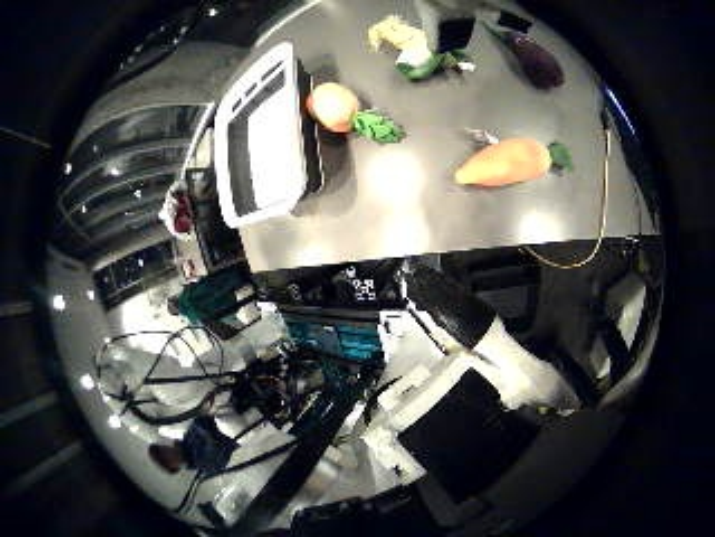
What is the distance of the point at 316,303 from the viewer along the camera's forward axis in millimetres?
437

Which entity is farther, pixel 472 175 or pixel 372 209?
pixel 372 209

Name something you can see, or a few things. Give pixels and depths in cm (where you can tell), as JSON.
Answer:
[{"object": "yellow-and-green toy", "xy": [405, 43]}, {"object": "white container", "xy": [260, 139], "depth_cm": 35.4}, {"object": "grey table", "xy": [436, 202], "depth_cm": 25.6}, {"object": "long orange carrot toy", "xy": [503, 162]}, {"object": "dark purple eggplant toy", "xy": [539, 63]}]

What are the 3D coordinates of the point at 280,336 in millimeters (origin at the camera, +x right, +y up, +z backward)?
(-244, -232, -494)

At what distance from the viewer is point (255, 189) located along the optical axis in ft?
1.356

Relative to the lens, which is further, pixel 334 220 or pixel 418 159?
pixel 334 220

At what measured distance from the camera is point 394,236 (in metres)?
0.312

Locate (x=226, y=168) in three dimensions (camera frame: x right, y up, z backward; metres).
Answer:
(-0.352, 0.262, -0.346)

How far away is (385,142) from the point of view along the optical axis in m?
0.258

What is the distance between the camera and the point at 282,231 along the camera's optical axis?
459 millimetres

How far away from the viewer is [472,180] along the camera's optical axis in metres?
0.186

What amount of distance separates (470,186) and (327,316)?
40.2 centimetres

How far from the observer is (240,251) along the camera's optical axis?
194.9 cm

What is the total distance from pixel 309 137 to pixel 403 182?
0.188 meters

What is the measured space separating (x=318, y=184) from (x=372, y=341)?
34.7cm

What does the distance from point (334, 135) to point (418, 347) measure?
1.442ft

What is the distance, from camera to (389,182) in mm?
282

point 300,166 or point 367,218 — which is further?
point 367,218
